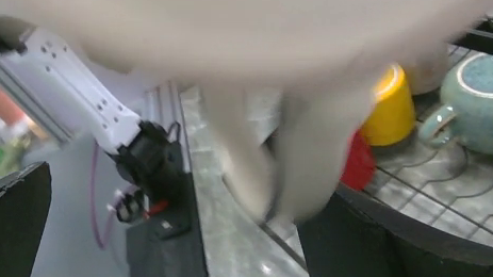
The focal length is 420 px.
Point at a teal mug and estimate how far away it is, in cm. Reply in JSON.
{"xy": [476, 115], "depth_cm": 44.1}
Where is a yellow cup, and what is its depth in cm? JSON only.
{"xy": [391, 123], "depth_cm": 52.3}
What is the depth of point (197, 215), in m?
0.649
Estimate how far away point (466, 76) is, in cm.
46.1
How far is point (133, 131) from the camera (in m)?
0.614
